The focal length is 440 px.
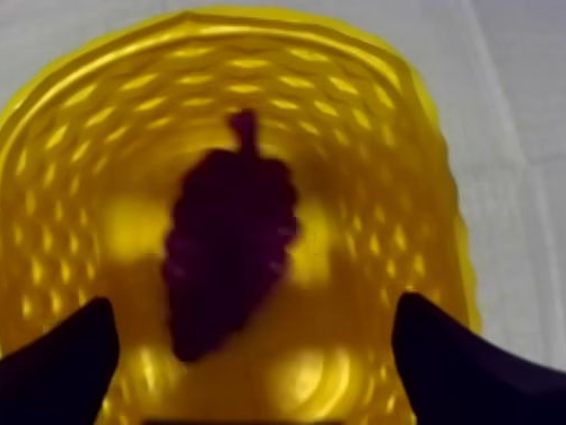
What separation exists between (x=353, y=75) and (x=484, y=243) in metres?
0.147

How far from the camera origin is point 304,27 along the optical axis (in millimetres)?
165

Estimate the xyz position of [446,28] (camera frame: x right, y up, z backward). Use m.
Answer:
(0.118, 0.132, -0.281)

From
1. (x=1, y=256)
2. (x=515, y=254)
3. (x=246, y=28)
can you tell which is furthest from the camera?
(x=515, y=254)

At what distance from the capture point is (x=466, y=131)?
271 millimetres

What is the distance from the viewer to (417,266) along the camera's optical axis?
18.8cm

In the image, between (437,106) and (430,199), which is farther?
(437,106)

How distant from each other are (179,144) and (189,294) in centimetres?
8.5

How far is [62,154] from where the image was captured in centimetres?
18.7

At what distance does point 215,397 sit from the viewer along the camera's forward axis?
235 mm

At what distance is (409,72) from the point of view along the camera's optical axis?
16.5 centimetres

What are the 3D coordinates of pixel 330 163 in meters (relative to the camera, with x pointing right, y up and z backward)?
(0.026, 0.027, -0.244)

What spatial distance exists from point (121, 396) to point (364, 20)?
0.280 metres

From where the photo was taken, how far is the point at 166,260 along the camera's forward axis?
0.796ft

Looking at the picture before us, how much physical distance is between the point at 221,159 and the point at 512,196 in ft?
0.626

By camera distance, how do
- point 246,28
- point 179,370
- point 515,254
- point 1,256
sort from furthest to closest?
point 515,254, point 179,370, point 246,28, point 1,256

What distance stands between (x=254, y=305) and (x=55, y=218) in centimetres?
11.8

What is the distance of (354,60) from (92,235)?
160 mm

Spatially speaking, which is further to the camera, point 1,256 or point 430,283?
point 430,283

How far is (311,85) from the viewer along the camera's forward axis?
20.5cm

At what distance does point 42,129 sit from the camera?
164mm

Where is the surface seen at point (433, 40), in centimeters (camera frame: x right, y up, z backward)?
(10.6, 12.1, -27.9)

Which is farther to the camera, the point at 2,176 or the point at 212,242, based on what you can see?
the point at 212,242
